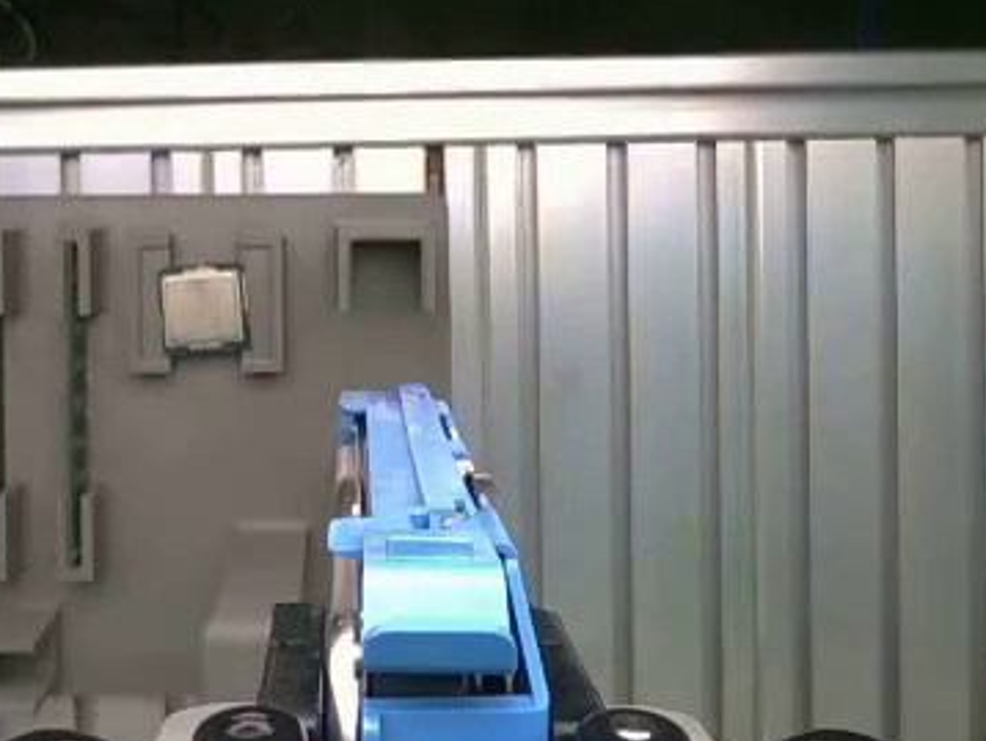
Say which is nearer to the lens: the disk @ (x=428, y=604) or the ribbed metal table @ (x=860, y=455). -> The disk
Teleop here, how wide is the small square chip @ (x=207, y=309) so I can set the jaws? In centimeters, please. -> Roughly 3.5 centimeters
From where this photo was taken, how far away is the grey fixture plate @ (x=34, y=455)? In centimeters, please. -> Roughly 46.4 centimeters
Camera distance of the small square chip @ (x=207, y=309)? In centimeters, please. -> Roughly 45.5 centimeters
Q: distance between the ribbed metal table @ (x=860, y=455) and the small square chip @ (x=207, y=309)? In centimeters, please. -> Roughly 29.3 centimeters
